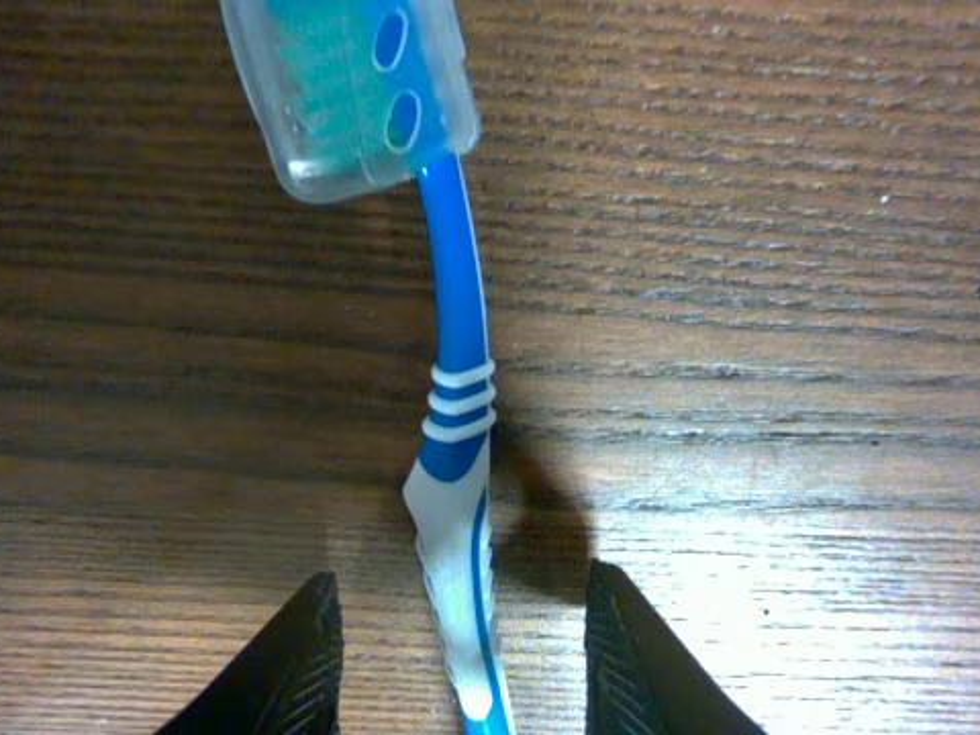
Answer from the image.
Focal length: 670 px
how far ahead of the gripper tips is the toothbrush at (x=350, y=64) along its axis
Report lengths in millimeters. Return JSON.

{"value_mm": 8}

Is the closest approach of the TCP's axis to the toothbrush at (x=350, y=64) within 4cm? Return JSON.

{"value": false}

